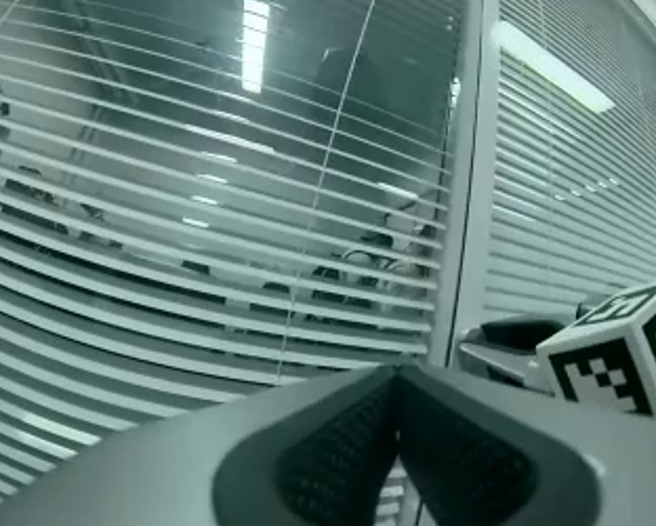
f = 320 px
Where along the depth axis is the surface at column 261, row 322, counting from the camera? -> Approx. 0.293 metres
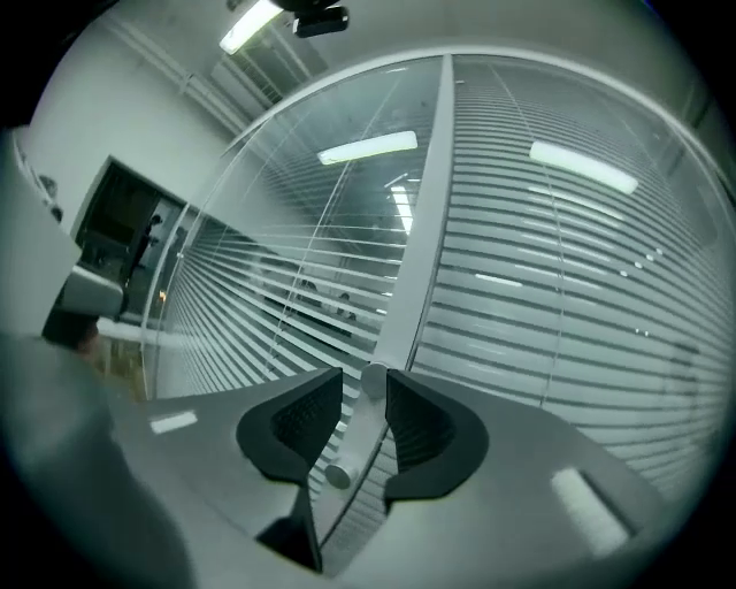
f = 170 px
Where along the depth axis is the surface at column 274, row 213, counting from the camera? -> Approx. 0.356 metres
